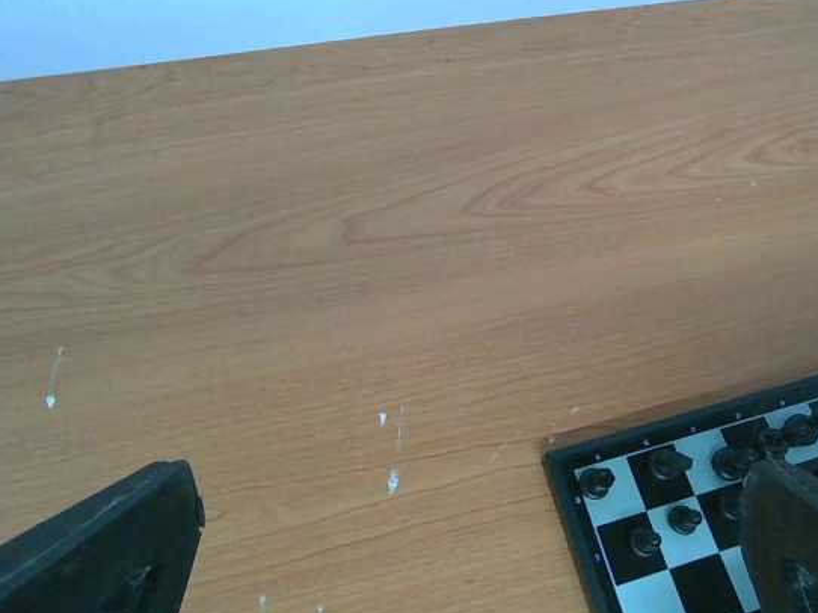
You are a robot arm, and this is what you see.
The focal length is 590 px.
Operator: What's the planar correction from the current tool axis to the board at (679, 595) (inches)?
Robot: right: 4.5, then down: 8.5
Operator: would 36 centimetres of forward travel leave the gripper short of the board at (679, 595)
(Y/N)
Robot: N
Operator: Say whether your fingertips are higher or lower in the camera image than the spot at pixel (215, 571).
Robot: higher
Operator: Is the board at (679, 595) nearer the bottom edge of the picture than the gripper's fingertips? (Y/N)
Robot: Y
